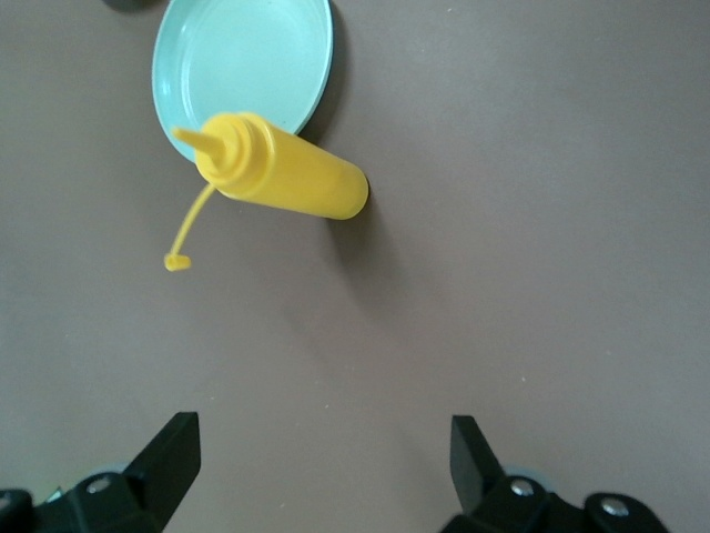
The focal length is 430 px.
Q: i need the depth for point <253, 60>
A: 388 millimeters
Q: Which of point <405, 223> and point <148, 173> is the camera farther from?
A: point <148, 173>
Q: Of the two, point <119, 375> and point <509, 166>, which is closest to the camera?
A: point <509, 166>
Q: From this vantage point, how far off is point <598, 124>?
A: 282 millimeters
Q: Tell me how far into the scene point <501, 172> sits, measured from the camera.
A: 306 millimeters
